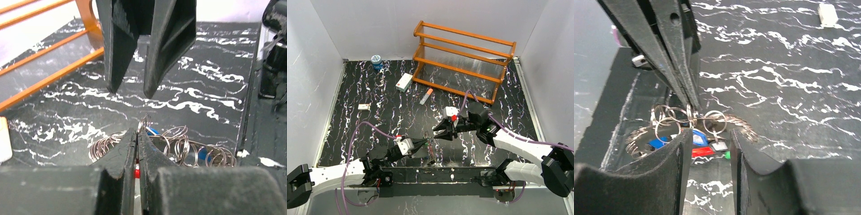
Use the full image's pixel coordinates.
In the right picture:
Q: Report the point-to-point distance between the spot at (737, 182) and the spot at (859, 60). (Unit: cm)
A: My estimate is 43.9 cm.
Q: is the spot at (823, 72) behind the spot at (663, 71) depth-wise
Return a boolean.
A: True
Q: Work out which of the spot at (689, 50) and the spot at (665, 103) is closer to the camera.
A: The spot at (689, 50) is in front.
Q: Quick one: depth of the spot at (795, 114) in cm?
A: I'd estimate 34.1 cm.
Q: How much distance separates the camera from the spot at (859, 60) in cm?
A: About 40.1 cm.
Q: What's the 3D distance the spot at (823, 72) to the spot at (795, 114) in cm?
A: ~12.2 cm
